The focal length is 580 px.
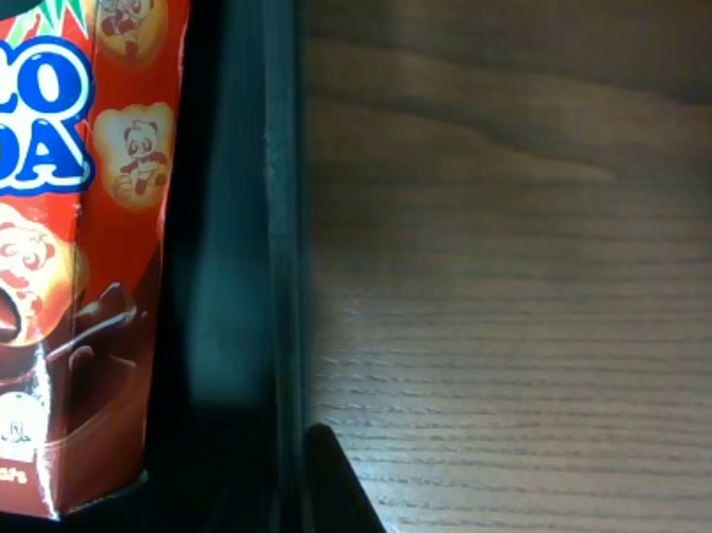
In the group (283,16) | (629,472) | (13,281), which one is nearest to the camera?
(13,281)

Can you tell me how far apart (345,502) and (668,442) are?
124 mm

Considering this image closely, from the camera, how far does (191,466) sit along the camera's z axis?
14.4cm

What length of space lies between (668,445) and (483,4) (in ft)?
0.410

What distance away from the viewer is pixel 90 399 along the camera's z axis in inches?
4.02

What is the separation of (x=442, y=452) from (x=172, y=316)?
8.0 cm

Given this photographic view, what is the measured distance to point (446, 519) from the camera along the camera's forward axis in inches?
6.21

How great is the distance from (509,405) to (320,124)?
0.089 m

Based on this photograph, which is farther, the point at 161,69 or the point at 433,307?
the point at 433,307

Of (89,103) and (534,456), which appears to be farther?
(534,456)

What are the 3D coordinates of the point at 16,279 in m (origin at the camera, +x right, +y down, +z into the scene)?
(-0.059, 0.002, 0.093)

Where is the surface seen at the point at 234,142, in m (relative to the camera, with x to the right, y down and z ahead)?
(-0.031, -0.031, 0.141)

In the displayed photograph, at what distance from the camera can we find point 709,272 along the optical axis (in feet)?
0.525

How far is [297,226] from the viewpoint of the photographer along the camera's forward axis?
145 mm

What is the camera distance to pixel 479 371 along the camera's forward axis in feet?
0.511

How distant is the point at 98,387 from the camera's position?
103 millimetres

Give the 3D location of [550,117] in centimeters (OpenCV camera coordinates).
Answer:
(4.9, -3.8, 15.3)

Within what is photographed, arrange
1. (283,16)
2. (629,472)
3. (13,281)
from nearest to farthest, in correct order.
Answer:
(13,281), (283,16), (629,472)

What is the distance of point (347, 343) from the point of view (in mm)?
152

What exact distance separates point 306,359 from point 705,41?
129 millimetres

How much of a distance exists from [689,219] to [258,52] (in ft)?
0.388

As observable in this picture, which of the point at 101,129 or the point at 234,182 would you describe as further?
the point at 234,182

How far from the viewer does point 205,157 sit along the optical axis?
0.461 feet
